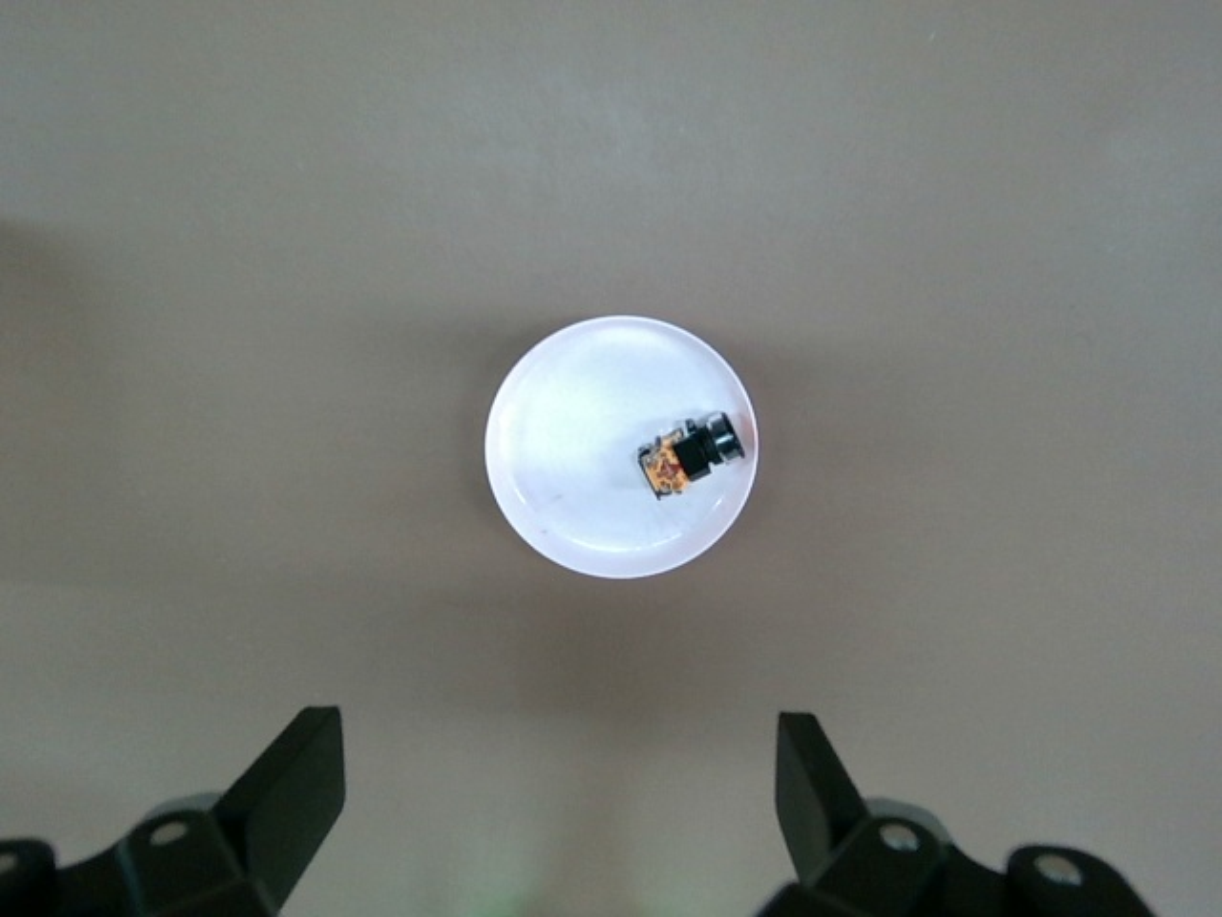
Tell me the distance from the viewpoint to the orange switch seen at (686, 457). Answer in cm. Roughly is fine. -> 48 centimeters
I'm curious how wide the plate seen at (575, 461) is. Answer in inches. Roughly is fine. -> 7 inches
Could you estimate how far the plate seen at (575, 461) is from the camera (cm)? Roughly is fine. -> 51 centimeters
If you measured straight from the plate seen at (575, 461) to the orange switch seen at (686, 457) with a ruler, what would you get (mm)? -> 80 millimeters
